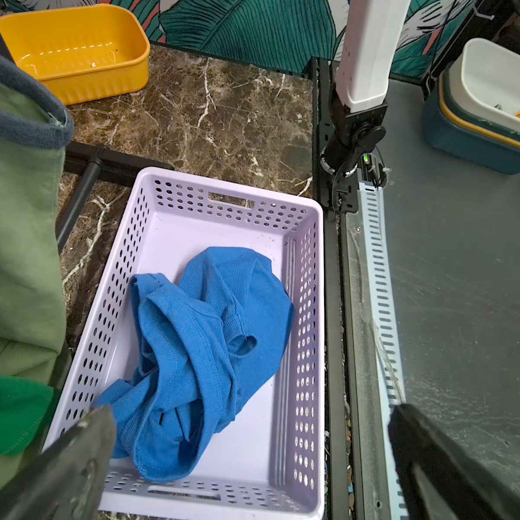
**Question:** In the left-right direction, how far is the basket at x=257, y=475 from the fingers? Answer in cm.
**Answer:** Maybe 1.0 cm right.

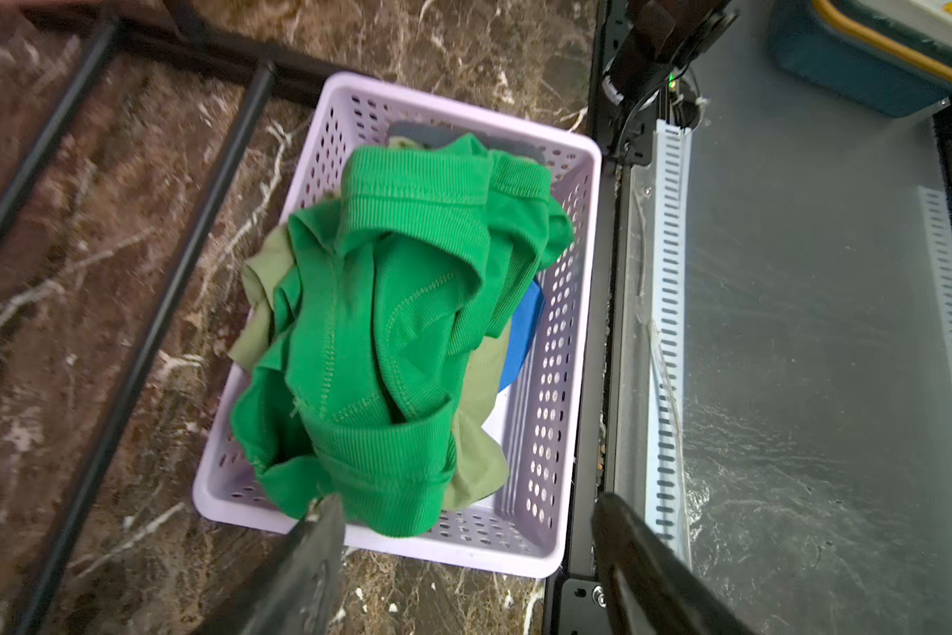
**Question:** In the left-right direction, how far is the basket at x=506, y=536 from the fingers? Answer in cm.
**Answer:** Maybe 3.3 cm right.

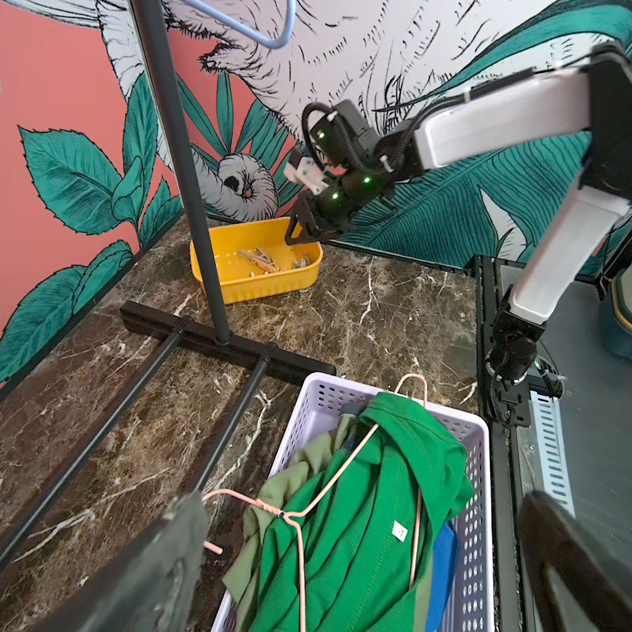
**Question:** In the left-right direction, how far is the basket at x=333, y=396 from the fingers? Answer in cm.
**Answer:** Maybe 3.6 cm left.

